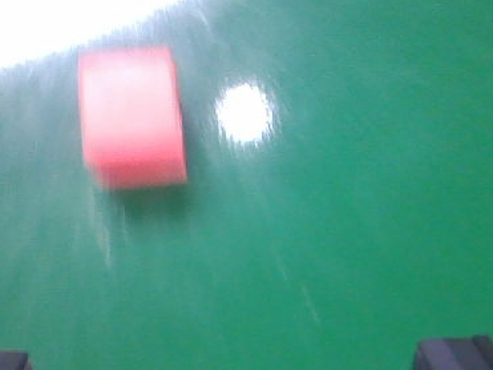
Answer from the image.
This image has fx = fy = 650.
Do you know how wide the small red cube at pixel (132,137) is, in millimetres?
About 33 millimetres.
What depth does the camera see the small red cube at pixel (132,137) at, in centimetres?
The small red cube at pixel (132,137) sits about 22.1 centimetres away.
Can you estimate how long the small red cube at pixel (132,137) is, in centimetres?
close to 5.7 centimetres
